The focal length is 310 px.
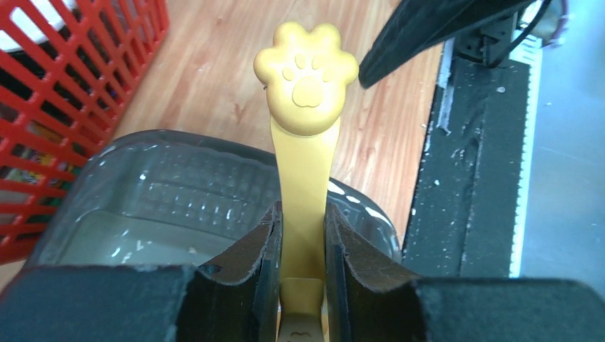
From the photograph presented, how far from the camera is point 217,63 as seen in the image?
0.331 m

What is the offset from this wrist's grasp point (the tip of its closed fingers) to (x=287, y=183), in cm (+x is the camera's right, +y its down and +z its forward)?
(-0.7, -1.4, -2.5)

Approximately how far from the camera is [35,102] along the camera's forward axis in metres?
0.183

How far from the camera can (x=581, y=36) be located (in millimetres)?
421

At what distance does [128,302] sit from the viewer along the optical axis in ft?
0.104

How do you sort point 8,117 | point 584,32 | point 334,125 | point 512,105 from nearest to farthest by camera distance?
point 334,125
point 8,117
point 512,105
point 584,32

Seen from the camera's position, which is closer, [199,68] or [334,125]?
[334,125]

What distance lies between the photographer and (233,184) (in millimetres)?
232

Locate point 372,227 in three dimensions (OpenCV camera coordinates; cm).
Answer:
(4.8, 4.0, 23.3)

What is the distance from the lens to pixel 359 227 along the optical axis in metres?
0.233

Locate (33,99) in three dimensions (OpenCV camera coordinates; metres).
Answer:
(-0.163, -0.044, 0.181)

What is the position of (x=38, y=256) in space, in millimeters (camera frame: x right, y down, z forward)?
(-170, 52, 192)

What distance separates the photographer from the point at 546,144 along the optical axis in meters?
0.368

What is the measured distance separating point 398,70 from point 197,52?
0.750 ft

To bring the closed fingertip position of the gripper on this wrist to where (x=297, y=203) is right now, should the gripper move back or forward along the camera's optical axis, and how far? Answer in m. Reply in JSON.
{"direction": "back", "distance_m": 0.024}

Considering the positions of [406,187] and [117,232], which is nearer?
[117,232]

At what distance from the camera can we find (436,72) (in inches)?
14.69

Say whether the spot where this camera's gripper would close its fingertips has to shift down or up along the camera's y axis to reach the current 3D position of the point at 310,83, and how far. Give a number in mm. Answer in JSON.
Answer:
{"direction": "up", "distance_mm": 51}

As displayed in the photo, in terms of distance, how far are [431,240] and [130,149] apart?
0.288 metres

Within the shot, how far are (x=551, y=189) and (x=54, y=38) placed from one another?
476 millimetres

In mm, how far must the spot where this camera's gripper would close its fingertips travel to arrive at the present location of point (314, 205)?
24

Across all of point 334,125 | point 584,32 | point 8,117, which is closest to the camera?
point 334,125

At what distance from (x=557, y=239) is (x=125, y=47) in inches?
18.65

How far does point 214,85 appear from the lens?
324 millimetres

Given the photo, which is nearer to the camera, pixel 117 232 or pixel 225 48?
pixel 117 232

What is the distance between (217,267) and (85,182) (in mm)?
185

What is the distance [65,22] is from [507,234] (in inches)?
16.55
